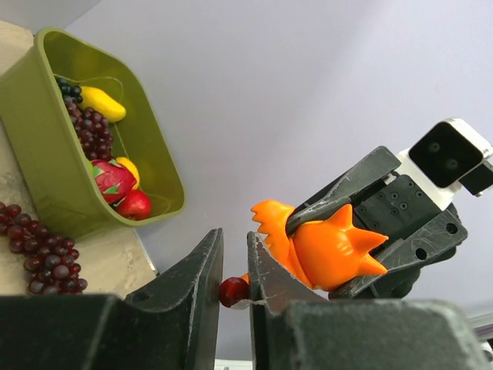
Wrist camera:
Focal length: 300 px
Is the orange dragon-like figurine positioned to the left or right of the gripper in this frame? -> right
